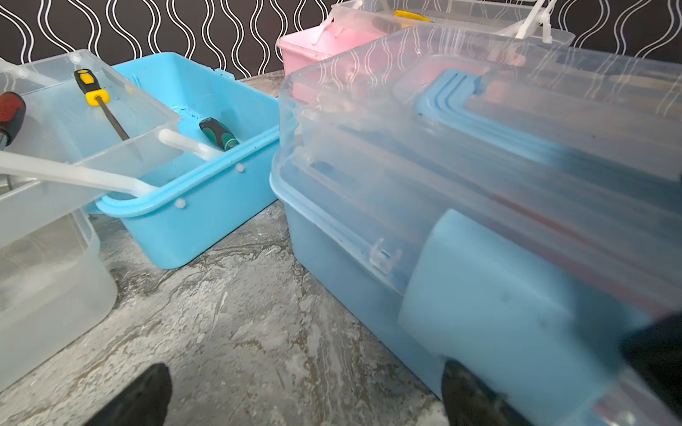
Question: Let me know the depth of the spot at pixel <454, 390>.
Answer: 0.095 m

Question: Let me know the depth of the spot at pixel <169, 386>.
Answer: 0.095 m

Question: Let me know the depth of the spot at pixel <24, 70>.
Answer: 0.234 m

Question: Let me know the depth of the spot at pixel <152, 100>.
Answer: 0.185 m

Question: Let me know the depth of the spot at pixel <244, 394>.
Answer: 0.161 m

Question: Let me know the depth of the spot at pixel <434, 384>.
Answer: 0.158 m

